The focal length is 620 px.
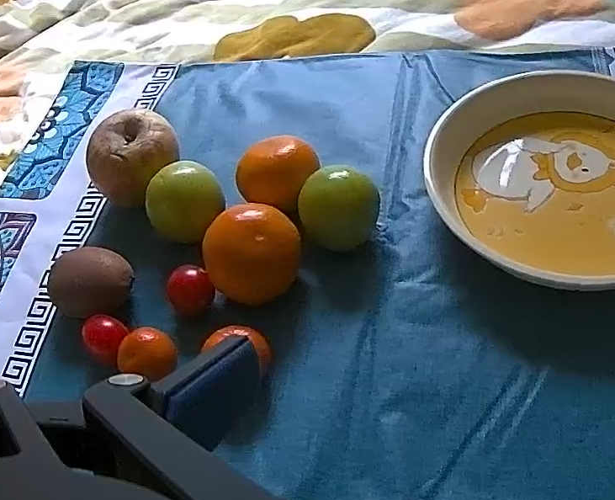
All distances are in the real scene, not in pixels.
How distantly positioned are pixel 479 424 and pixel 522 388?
0.032 m

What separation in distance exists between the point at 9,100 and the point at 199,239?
813 mm

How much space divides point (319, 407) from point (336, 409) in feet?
0.033

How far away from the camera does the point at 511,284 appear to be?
36.7cm

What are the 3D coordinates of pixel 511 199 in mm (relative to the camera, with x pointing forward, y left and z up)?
(405, -137, 34)

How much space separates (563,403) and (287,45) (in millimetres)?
760

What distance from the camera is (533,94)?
444mm

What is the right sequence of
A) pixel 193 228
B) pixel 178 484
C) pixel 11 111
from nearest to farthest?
pixel 178 484, pixel 193 228, pixel 11 111

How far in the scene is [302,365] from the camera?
1.198 feet

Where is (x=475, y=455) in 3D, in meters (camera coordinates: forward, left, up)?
(0.307, -0.083, -0.109)

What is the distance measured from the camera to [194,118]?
0.542 meters

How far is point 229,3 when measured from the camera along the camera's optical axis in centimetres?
108.3

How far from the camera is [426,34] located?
2.926ft

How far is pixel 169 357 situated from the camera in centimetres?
36.4

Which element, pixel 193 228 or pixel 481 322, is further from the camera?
pixel 193 228

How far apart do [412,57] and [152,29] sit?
698 mm

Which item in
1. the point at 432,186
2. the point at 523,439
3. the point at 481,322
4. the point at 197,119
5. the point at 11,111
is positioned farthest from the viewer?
the point at 11,111

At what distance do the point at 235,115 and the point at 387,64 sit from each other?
0.464 ft

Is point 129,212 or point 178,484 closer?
point 178,484

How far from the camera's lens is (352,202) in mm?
386

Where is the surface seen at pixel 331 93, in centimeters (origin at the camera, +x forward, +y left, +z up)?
(52.8, -1.8, 13.4)

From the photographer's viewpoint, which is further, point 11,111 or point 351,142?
point 11,111

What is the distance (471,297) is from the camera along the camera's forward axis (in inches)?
14.47
